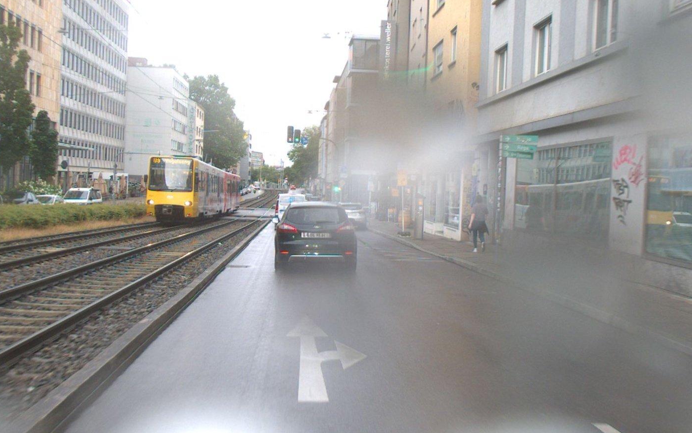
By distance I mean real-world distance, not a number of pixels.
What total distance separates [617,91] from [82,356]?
12453 millimetres

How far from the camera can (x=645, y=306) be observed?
38.1ft

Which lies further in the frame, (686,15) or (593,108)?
(593,108)

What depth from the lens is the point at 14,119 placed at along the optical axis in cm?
4568

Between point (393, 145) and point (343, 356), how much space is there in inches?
1811

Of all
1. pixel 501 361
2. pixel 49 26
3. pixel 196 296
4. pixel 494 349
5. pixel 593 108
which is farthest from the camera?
pixel 49 26

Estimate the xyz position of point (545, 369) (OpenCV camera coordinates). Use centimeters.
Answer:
(192, 140, 782)

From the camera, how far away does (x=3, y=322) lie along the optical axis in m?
9.92

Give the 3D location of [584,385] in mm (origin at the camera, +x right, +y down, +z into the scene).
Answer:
(2129, 1441, 7277)

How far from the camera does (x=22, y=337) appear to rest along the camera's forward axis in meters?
9.13

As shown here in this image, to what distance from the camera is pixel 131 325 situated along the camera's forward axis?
9335mm

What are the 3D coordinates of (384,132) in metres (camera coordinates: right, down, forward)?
(2.49, -5.15, 51.60)

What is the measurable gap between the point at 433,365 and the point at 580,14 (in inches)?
521

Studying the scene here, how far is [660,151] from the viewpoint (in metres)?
14.3

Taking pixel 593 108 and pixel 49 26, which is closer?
pixel 593 108

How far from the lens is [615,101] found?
54.1 feet

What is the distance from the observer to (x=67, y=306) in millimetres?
11886

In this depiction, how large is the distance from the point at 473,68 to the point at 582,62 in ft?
41.4

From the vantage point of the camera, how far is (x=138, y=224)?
4075 cm

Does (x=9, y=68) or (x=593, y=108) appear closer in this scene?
(x=593, y=108)

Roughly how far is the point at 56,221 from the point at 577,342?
22971 mm

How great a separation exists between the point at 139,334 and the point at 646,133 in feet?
33.5

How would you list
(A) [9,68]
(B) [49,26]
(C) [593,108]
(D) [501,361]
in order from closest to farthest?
1. (D) [501,361]
2. (C) [593,108]
3. (A) [9,68]
4. (B) [49,26]
